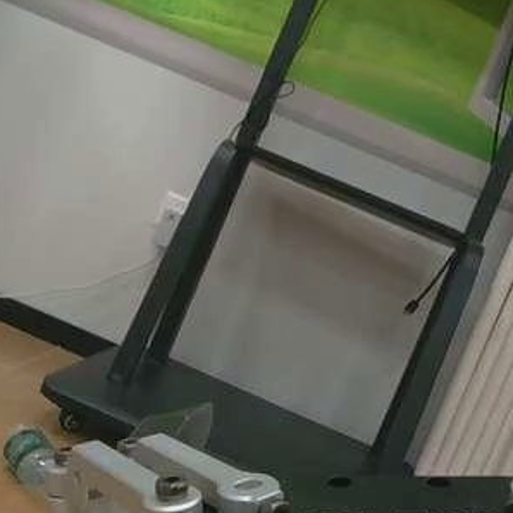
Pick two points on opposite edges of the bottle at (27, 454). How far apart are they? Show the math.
Physical size ~ 7.2 cm
Edges: (16, 478), (40, 430)
Apparent size = sqrt((40 - 16)**2 + (478 - 430)**2) = 54 px
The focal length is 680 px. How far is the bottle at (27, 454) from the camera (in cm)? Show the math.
Distance = focal length * physical size / apparent size = 680 * 7.2 / 54 = 90.7 cm
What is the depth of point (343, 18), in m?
1.527
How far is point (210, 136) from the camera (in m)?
1.537
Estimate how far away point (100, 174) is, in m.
1.554
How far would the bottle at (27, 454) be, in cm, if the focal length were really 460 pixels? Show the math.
Distance = focal length * physical size / apparent size = 460 * 7.2 / 54 = 61.3 cm
